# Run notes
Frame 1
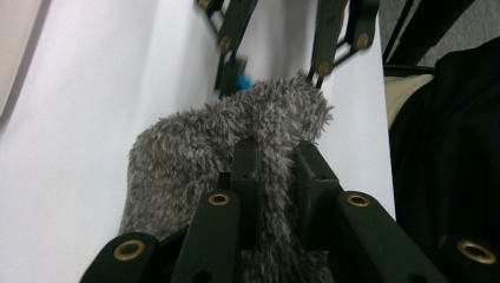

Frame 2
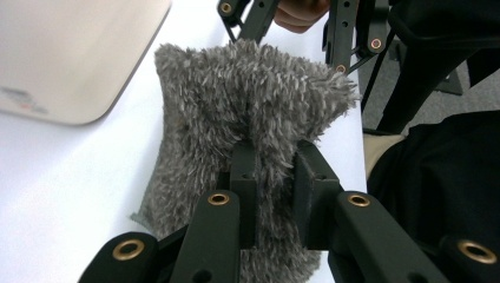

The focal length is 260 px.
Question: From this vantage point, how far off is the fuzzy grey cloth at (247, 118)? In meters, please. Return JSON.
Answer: {"value_m": 0.096}

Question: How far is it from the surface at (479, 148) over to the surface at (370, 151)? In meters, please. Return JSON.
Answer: {"value_m": 0.131}

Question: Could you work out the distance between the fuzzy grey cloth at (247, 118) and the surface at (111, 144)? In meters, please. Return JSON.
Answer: {"value_m": 0.219}

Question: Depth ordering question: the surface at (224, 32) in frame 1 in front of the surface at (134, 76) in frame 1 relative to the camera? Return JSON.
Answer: {"value": true}

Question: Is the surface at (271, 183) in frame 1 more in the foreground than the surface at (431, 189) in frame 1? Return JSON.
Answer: {"value": true}

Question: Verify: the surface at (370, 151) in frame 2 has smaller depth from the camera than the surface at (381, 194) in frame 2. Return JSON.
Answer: {"value": false}

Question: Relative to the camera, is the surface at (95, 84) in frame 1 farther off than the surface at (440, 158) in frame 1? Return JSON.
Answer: {"value": false}

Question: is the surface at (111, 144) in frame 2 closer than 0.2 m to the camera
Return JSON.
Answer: {"value": false}

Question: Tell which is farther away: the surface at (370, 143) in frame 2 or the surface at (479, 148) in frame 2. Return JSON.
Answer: {"value": "surface at (370, 143) in frame 2"}

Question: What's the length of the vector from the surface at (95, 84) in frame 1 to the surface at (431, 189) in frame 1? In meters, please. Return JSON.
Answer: {"value_m": 0.316}

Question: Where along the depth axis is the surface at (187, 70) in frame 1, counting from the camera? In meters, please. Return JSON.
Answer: {"value_m": 0.200}

